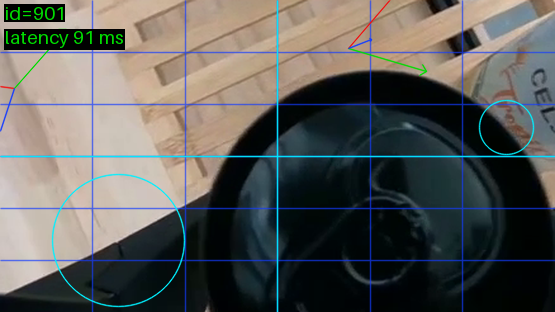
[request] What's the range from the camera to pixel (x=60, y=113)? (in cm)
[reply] about 40.0 cm
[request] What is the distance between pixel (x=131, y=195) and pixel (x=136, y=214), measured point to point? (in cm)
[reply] about 1.8 cm
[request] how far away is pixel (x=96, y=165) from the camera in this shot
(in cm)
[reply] about 39.5 cm
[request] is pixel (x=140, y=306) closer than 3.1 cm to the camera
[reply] no
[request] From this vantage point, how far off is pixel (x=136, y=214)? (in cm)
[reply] about 39.1 cm
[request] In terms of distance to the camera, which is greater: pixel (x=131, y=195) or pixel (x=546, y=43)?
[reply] pixel (x=131, y=195)
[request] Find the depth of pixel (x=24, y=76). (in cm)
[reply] about 40.4 cm
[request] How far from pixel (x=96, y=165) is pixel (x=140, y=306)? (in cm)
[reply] about 35.6 cm
